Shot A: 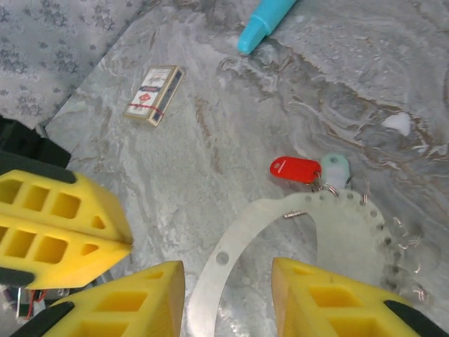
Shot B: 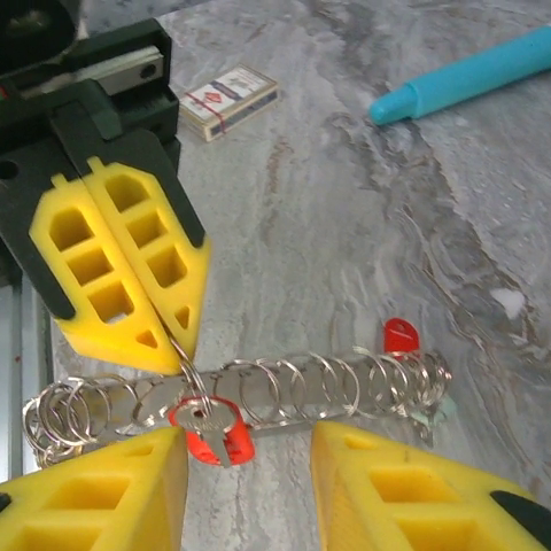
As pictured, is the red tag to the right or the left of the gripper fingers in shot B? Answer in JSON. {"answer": "right"}
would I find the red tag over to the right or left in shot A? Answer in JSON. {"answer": "right"}
